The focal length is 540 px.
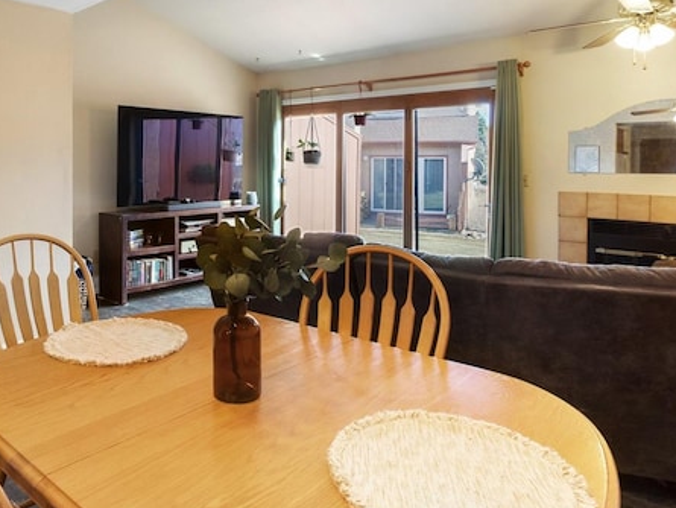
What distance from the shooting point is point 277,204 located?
6.41 metres

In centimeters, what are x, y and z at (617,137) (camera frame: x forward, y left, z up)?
(454, -233, 97)

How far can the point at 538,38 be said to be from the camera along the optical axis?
474cm

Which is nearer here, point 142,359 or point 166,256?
point 142,359

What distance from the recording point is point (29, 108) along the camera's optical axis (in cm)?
350

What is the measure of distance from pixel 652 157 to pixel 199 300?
4116 millimetres

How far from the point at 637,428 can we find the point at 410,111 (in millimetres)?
4257

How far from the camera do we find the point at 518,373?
6.76 feet

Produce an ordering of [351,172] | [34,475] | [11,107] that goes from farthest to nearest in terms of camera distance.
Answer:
[351,172], [11,107], [34,475]

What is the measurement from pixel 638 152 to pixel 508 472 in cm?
441

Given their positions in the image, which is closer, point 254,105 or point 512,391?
point 512,391

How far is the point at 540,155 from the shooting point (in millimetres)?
4908

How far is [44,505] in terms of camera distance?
794mm

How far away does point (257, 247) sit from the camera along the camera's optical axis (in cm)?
108

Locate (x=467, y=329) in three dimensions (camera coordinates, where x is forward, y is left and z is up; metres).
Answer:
(2.13, -0.50, -0.29)

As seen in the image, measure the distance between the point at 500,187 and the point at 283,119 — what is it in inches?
110

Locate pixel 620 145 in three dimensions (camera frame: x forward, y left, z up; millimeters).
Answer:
(4533, -2350, 907)

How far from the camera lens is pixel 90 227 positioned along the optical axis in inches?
202

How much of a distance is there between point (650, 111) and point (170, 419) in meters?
4.64

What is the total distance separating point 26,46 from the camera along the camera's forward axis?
3448mm

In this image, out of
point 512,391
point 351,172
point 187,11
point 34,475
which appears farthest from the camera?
point 351,172

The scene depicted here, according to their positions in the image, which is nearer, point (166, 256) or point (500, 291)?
point (500, 291)

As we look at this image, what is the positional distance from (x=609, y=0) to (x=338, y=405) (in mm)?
4347
